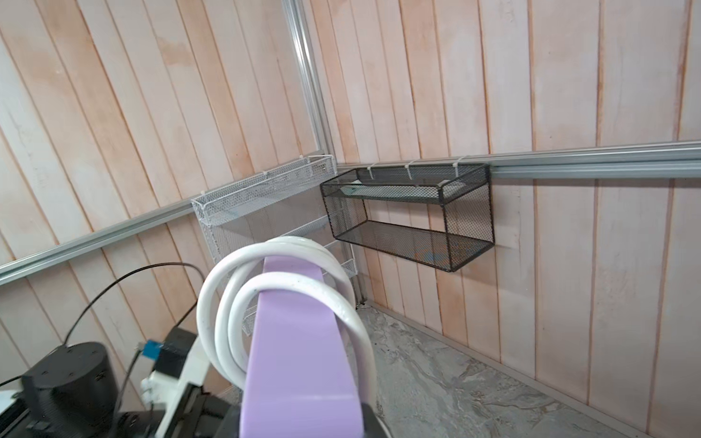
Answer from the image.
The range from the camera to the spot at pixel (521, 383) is 61.1 cm.
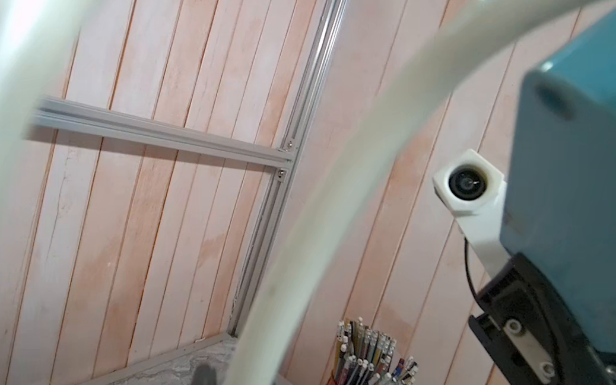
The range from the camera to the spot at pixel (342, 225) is 6.3 cm.
